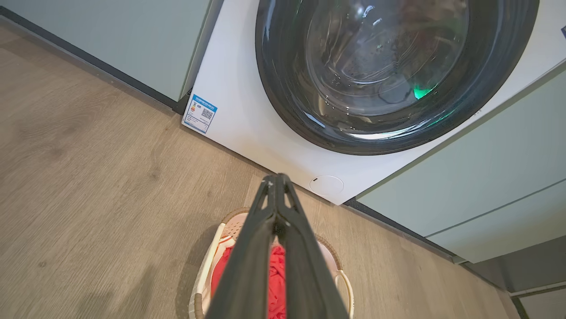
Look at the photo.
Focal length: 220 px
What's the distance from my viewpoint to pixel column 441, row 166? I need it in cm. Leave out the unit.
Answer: 63.3
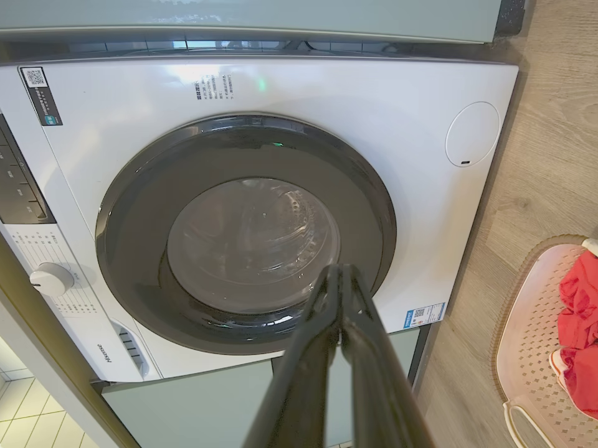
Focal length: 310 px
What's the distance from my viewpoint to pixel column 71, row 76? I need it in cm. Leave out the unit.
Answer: 41.2
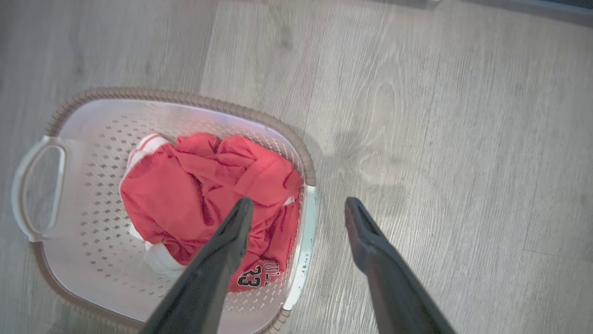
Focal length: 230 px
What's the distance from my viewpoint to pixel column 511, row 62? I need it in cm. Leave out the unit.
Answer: 33.8
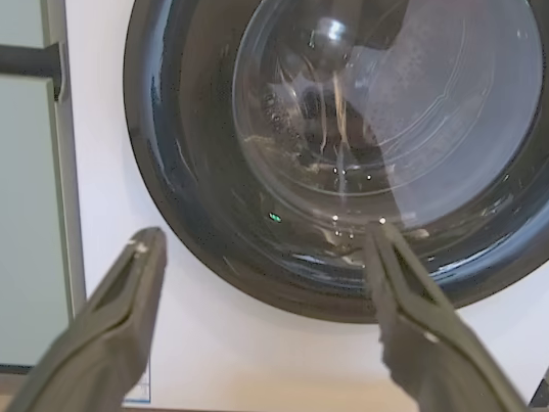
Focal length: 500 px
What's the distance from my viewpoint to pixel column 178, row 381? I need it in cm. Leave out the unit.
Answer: 66.8
